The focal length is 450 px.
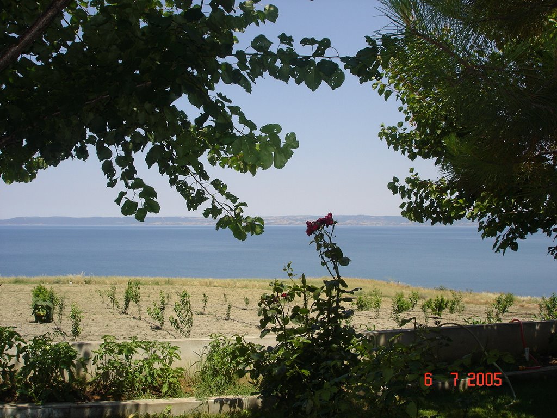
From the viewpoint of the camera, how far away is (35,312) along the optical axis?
7.46 meters

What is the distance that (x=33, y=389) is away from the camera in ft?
13.7

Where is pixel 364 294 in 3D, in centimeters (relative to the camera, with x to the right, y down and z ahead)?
(234, 233, 1213)

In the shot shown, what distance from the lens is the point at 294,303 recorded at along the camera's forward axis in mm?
11062

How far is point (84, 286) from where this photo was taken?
14438 mm

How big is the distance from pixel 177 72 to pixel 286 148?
66 centimetres

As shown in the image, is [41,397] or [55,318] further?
[55,318]

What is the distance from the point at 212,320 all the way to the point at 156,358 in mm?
3845

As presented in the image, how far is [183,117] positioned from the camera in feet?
9.25

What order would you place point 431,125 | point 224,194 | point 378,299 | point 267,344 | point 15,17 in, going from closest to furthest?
point 15,17 → point 224,194 → point 267,344 → point 431,125 → point 378,299

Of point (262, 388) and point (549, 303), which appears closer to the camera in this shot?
point (262, 388)

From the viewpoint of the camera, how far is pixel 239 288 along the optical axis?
16531 mm

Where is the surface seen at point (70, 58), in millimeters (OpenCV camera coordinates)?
(-1032, -746, 2213)

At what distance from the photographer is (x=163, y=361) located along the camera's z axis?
4645 mm

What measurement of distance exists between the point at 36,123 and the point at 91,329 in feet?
18.5

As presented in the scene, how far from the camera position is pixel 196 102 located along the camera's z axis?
216 centimetres

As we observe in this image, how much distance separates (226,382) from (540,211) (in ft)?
12.6

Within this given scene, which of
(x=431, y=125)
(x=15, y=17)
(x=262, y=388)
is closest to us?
(x=15, y=17)

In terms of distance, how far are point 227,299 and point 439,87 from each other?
931 cm

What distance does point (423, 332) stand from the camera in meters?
3.17

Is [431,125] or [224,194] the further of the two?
[431,125]

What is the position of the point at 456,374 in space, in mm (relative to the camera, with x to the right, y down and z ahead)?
(1117, 1038, 2797)

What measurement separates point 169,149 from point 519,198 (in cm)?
476
